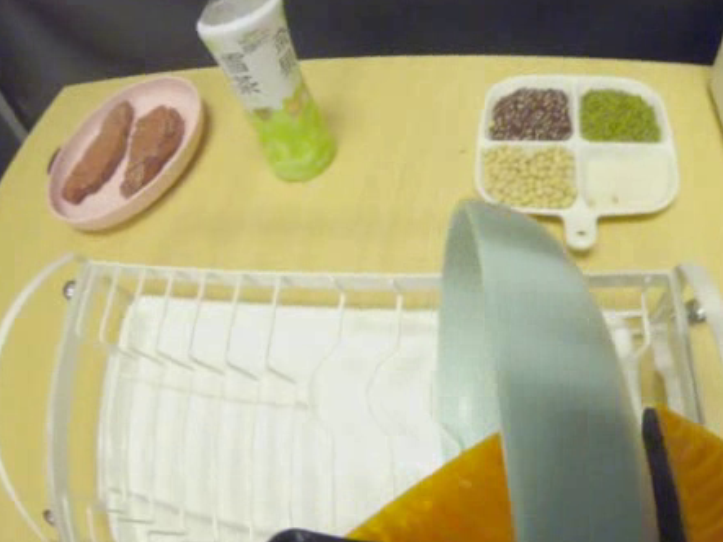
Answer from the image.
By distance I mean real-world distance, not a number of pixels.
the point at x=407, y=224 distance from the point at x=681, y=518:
357 millimetres
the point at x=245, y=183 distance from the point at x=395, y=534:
436 millimetres
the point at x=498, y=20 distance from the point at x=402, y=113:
177 millimetres
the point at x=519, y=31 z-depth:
519 millimetres
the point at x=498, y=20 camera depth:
514 millimetres
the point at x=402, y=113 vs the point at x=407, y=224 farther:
The point at x=402, y=113
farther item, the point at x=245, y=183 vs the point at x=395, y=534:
The point at x=245, y=183
